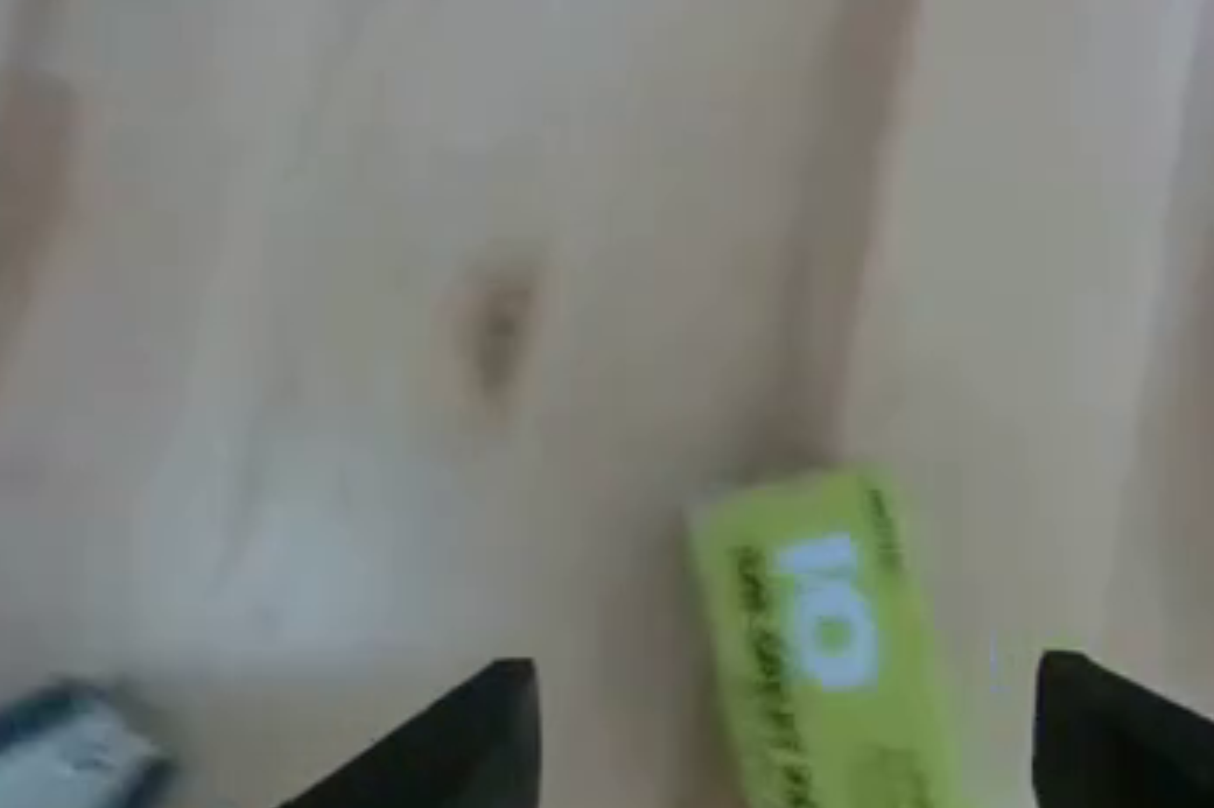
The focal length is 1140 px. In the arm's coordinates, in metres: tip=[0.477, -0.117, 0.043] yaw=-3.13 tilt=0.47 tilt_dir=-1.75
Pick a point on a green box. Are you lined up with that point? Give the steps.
Green box: pixel (827, 722)
Where the gripper would land: (765, 704)
Gap right in the image ≈ 0.007 m
Gap up in the image ≈ -0.002 m
Image right, in the arm's axes = (cos(yaw), sin(yaw)) = (cos(-3.13), sin(-3.13)) = (-1.000, -0.012)
Image up, in the arm's axes = (-sin(yaw), cos(yaw)) = (0.012, -1.000)
Move = gap right · image right + gap up · image up = 0.007 · (-1.000, -0.012) + (-0.002) · (0.012, -1.000) = (-0.007, 0.002) m
Target = tip + move = (0.477, -0.117) + (-0.007, 0.002) = (0.470, -0.115) m
Length of the move = √((-0.007)² + 0.002²) = 0.007 m
Lined up (within 0.02 m)? 0.007 < 0.02, so yes
